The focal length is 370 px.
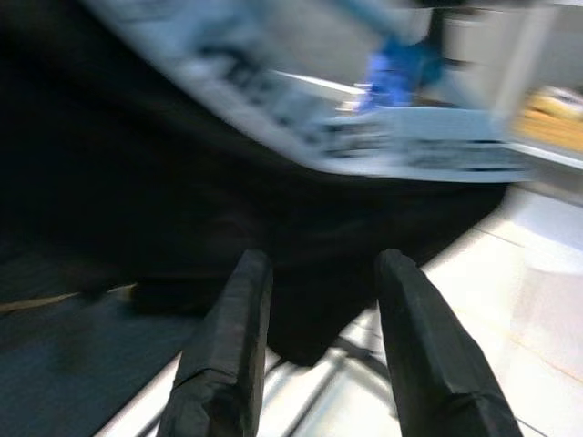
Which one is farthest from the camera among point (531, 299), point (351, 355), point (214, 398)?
point (531, 299)

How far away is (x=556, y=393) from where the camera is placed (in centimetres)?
83.6

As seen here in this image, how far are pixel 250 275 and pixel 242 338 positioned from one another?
0.73 inches

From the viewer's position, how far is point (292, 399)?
2.703ft

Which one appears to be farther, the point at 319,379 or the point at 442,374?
the point at 319,379

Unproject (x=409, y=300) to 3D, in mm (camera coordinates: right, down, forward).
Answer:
(23, 17, 76)

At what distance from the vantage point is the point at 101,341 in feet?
2.95

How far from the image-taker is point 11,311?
3.126 feet

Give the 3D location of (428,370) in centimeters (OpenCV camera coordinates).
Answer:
(2.4, 2.7, 6.5)

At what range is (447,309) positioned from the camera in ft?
0.24

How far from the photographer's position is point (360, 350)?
2.506ft

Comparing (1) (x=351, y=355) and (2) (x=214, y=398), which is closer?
(2) (x=214, y=398)

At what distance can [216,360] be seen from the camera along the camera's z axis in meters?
0.06

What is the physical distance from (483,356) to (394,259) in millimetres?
30

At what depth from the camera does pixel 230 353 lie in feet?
0.21

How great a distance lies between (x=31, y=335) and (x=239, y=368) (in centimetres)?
109.9

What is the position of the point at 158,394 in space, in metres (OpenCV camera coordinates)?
(-0.311, 0.402, 0.830)

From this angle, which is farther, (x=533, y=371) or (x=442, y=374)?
(x=533, y=371)

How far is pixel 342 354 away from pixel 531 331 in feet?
1.72

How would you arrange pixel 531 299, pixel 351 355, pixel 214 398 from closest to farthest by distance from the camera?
pixel 214 398, pixel 351 355, pixel 531 299

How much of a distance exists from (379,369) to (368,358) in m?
0.03

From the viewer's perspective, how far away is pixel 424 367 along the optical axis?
0.217ft
